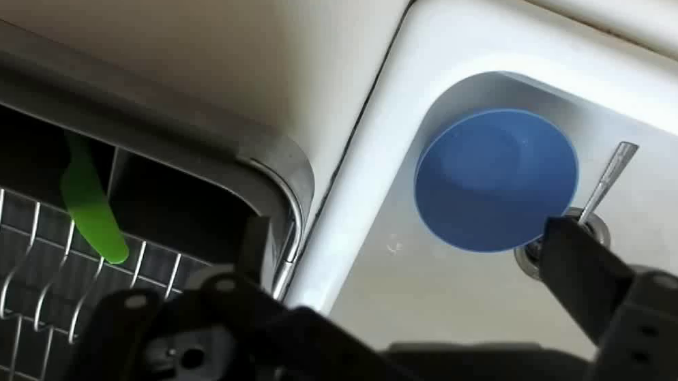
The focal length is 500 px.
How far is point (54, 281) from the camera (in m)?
0.450
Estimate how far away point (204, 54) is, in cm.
40.1
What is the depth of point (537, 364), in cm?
9.2
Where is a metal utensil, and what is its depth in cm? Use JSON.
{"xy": [610, 180], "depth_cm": 59.1}
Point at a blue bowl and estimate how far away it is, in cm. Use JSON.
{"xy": [498, 180], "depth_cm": 60.9}
